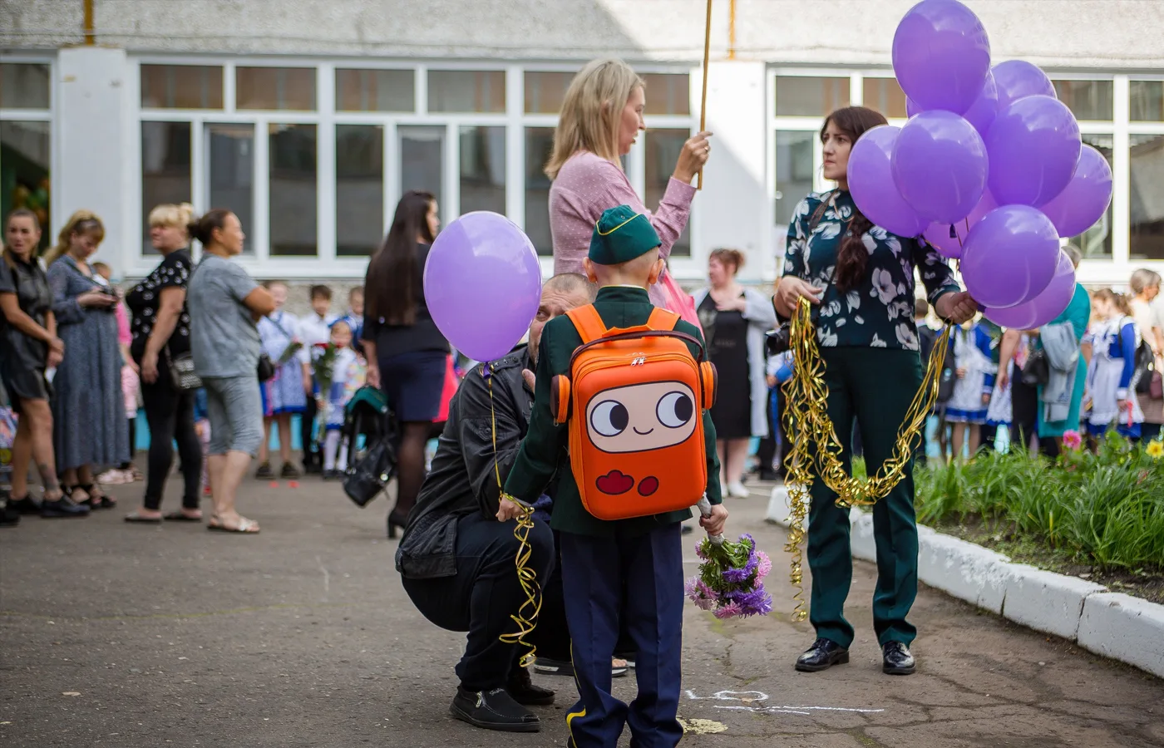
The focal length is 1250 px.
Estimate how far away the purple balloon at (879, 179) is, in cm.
417.6
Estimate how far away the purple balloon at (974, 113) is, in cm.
409.4
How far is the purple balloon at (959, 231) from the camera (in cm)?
430.9
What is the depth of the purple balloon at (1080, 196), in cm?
416.8
